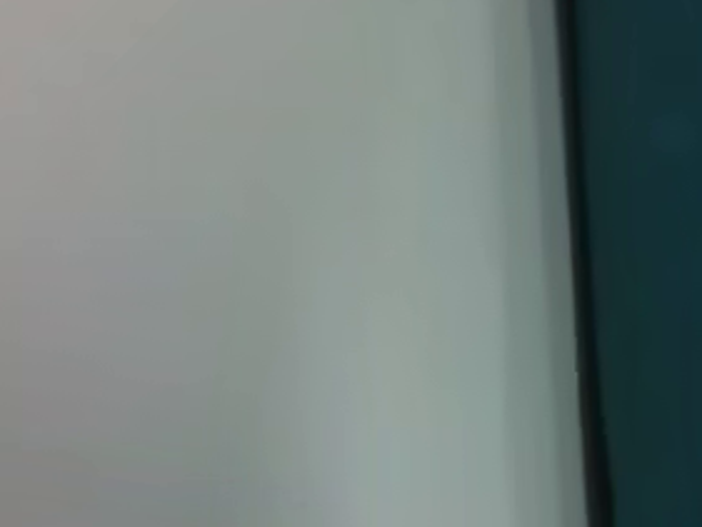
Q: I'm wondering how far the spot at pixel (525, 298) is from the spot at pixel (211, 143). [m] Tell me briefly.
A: They're about 0.075 m apart.
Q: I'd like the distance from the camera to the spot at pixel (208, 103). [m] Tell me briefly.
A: The depth is 0.166 m.
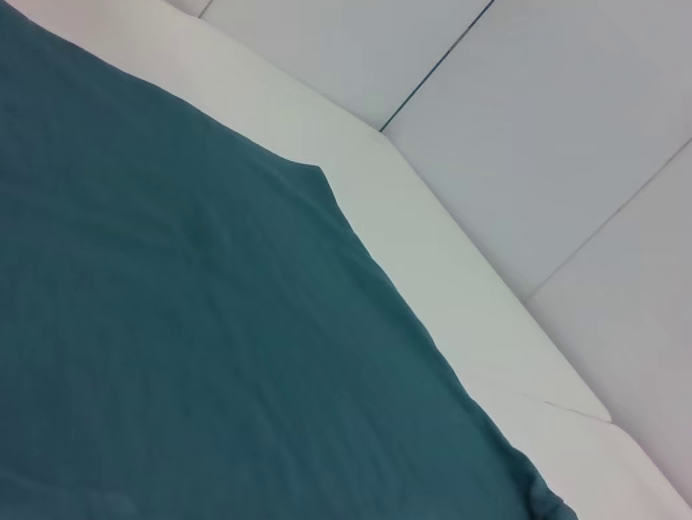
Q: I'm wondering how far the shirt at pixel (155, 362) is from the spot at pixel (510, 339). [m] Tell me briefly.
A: They're about 0.563 m apart.
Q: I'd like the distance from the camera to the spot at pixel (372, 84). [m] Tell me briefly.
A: The depth is 1.207 m.
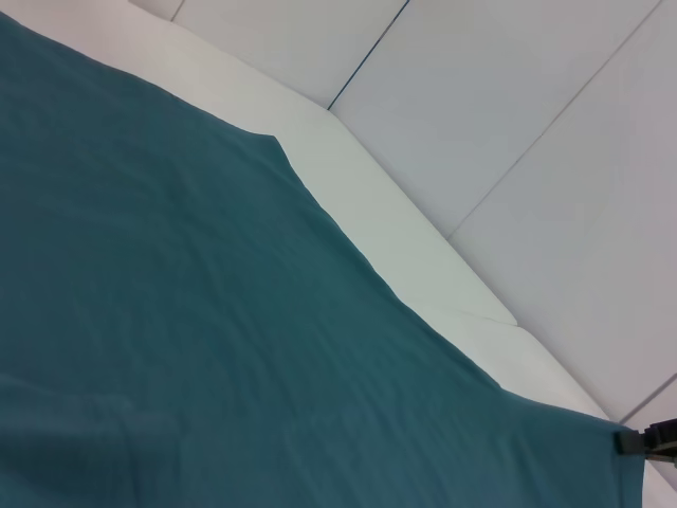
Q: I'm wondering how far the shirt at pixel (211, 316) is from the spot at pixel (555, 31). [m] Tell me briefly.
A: They're about 0.806 m apart.
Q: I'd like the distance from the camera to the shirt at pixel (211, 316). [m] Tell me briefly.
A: The depth is 0.419 m.
